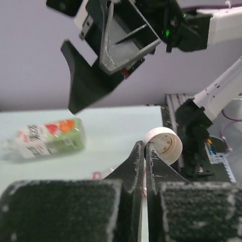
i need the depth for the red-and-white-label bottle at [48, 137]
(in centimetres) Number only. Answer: 53.7
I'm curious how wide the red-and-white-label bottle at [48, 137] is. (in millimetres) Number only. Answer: 90
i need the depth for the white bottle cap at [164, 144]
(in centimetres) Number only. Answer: 15.3
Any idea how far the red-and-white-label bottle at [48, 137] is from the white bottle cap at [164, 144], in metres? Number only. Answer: 0.480
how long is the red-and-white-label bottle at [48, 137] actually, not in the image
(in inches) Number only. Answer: 8.7
